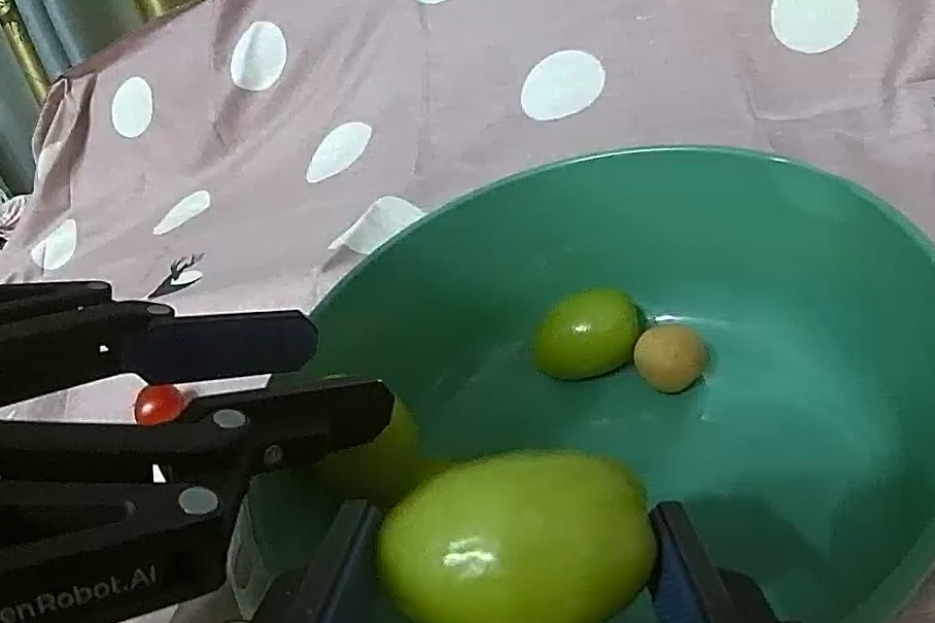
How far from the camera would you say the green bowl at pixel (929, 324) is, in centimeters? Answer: 14.9 cm
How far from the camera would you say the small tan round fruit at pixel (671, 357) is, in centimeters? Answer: 22.8 cm
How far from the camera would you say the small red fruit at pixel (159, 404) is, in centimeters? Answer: 30.7 cm
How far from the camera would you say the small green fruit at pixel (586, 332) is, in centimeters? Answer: 24.3 cm
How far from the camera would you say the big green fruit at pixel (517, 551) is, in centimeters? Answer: 9.5 cm
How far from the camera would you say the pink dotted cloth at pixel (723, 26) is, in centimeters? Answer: 40.3 cm
